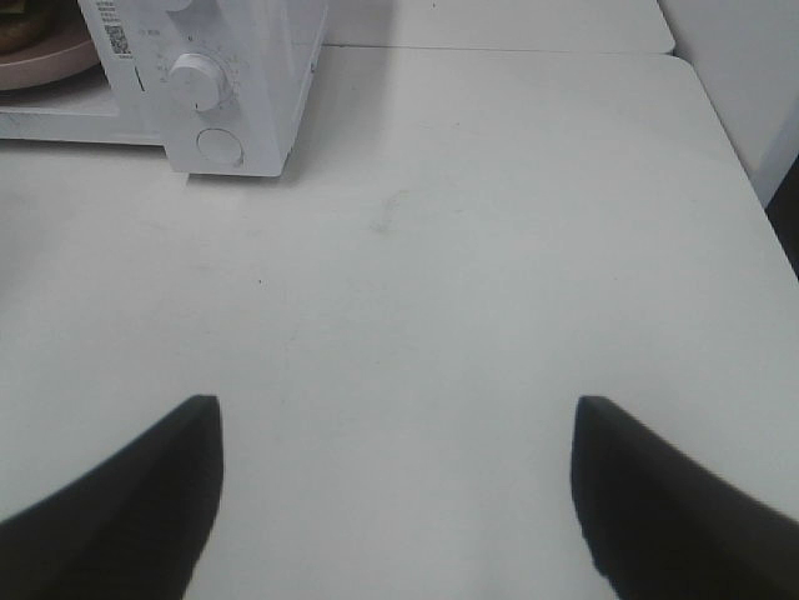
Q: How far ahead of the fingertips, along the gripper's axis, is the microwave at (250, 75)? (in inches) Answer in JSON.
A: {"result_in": 15}
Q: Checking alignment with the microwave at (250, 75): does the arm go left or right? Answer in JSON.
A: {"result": "left"}
